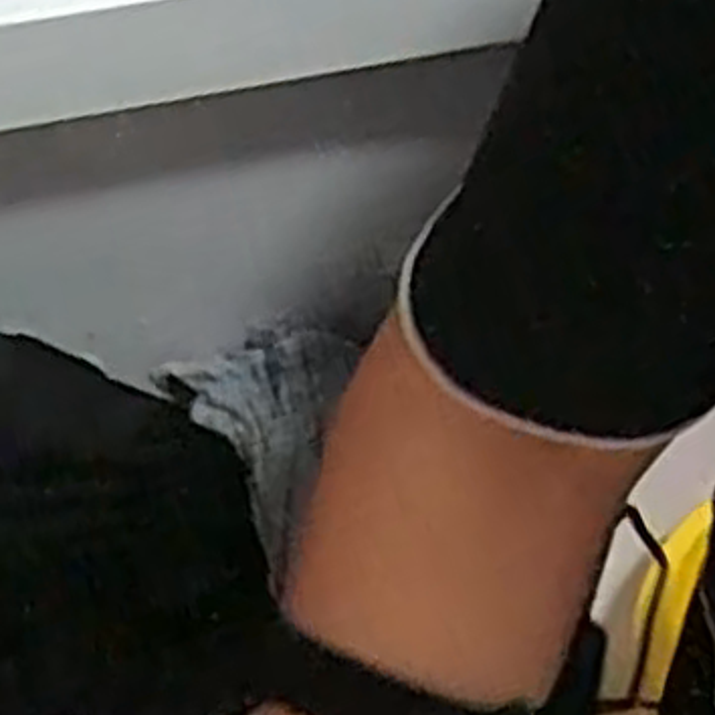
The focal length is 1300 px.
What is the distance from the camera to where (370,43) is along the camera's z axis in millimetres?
433

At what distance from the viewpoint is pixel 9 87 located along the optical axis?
0.405 metres

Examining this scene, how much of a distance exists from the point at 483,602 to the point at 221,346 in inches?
9.11

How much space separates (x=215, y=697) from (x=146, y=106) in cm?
23.1

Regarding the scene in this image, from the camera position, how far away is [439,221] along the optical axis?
0.364m

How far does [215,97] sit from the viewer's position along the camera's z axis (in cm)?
43.6

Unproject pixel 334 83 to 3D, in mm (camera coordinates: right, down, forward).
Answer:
(-8, -95, 446)

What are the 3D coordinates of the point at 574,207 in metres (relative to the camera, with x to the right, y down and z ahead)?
(0.062, -0.043, 0.372)

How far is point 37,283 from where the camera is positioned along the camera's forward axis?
1.656ft

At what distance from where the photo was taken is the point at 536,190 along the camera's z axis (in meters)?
0.365

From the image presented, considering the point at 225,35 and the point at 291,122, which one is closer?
the point at 225,35

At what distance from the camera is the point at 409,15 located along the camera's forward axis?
428 mm

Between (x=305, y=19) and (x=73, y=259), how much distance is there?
0.146m

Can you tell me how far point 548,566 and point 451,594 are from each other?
0.029 meters

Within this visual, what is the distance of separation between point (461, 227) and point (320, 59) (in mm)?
100

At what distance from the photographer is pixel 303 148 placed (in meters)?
0.482

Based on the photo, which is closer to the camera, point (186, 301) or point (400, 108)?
point (400, 108)

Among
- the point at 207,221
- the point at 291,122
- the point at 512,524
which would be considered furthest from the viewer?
the point at 207,221

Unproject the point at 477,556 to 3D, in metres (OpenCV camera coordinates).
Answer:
(0.033, 0.054, 0.366)

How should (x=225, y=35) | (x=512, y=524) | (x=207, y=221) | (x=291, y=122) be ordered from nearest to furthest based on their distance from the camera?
1. (x=512, y=524)
2. (x=225, y=35)
3. (x=291, y=122)
4. (x=207, y=221)

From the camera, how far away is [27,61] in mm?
401

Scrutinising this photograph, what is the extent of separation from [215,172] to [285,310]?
0.093 metres

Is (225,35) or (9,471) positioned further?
(9,471)
